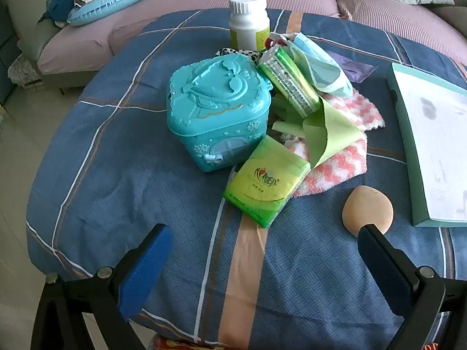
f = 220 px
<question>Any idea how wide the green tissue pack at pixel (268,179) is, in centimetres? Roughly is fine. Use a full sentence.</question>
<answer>A gripper closing on the green tissue pack at pixel (268,179) needs an opening of about 5 centimetres.</answer>
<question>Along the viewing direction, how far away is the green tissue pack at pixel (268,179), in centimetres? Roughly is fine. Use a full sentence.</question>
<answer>The green tissue pack at pixel (268,179) lies at roughly 17 centimetres from the camera.</answer>
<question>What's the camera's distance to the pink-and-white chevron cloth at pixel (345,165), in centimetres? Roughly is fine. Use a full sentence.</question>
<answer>The camera is separated from the pink-and-white chevron cloth at pixel (345,165) by 19 centimetres.</answer>
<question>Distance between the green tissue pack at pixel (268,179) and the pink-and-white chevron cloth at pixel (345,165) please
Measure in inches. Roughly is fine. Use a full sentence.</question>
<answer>The pink-and-white chevron cloth at pixel (345,165) lies at a distance from the green tissue pack at pixel (268,179) of about 3 inches.</answer>
